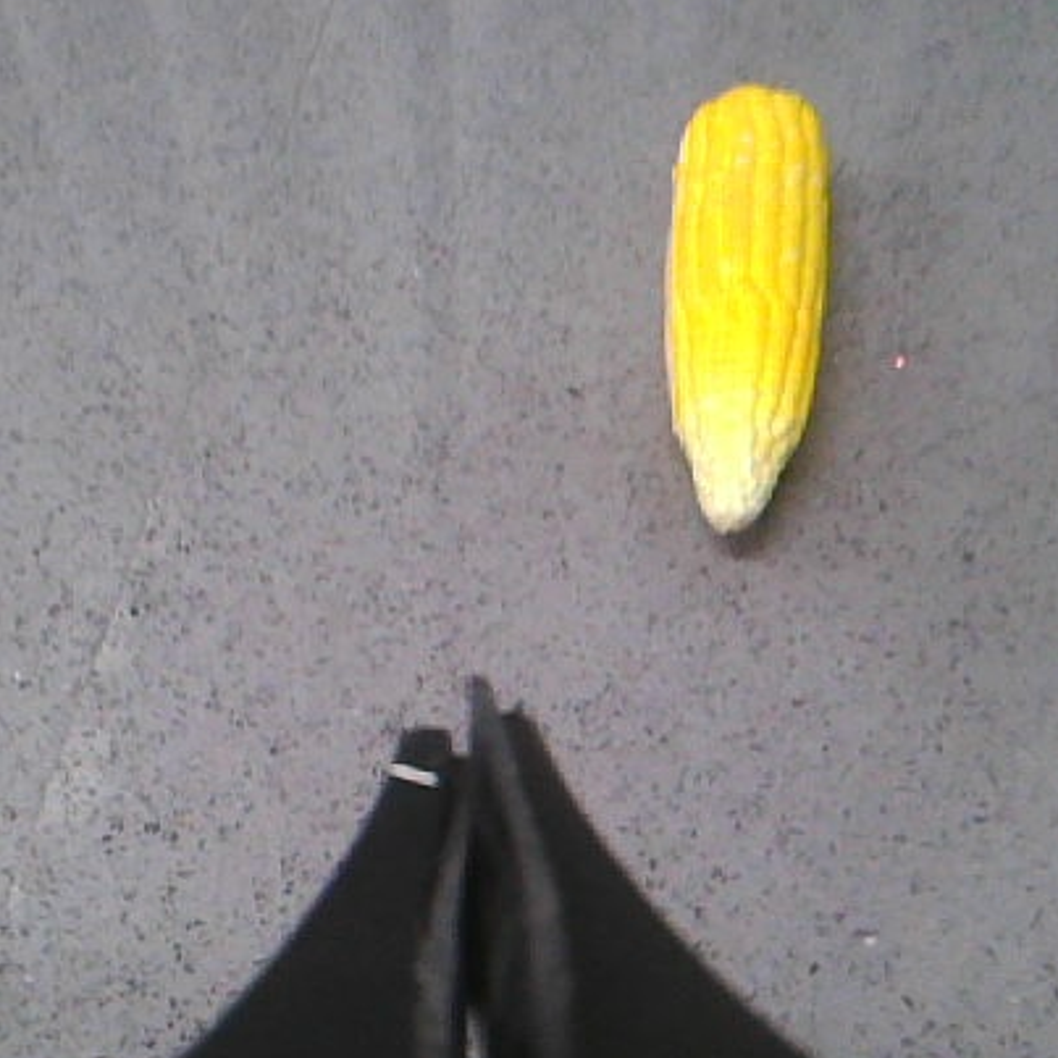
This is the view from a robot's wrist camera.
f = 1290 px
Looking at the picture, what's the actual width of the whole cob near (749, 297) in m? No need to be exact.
0.05
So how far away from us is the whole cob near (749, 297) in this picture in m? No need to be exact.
0.38
